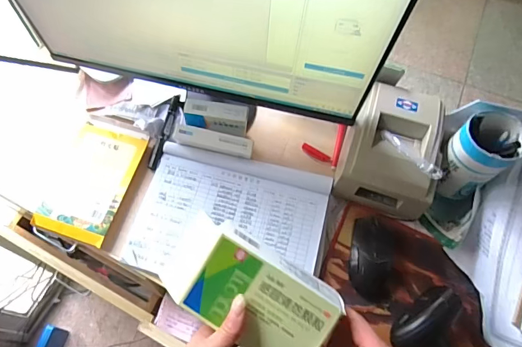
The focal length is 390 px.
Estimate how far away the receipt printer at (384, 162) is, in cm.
61.4
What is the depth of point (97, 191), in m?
0.67
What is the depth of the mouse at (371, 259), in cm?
58.4
